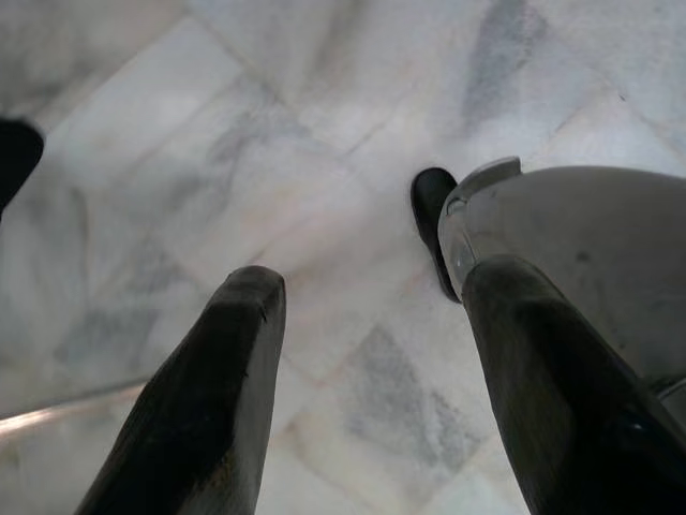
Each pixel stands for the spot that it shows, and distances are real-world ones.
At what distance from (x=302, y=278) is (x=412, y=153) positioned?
240 mm

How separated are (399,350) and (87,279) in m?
0.496

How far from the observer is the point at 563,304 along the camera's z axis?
0.075 meters

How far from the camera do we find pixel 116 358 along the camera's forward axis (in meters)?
0.693

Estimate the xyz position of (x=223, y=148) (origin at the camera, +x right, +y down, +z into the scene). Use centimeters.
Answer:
(-17.7, -15.1, 63.3)

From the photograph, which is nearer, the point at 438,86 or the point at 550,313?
the point at 550,313

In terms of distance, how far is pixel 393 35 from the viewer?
596 millimetres

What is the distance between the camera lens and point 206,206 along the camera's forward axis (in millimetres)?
646

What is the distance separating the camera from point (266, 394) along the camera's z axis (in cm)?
7.9

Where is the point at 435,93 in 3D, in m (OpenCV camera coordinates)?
(0.125, -0.220, 0.603)

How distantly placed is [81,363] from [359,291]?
0.465 m

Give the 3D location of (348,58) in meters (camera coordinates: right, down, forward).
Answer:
(0.005, -0.270, 0.605)

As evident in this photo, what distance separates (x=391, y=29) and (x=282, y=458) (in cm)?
65.8

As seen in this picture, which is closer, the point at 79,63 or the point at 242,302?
the point at 242,302

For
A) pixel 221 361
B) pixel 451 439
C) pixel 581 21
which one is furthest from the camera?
pixel 451 439

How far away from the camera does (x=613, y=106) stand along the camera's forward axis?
0.591 m

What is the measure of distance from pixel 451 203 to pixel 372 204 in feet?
0.991

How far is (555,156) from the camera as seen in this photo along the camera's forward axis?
60.4 cm

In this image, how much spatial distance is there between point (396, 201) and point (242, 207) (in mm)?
225

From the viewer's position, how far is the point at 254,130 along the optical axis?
62.9cm

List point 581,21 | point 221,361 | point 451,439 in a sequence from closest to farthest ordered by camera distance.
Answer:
point 221,361
point 581,21
point 451,439

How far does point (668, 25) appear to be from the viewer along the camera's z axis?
57.1 cm
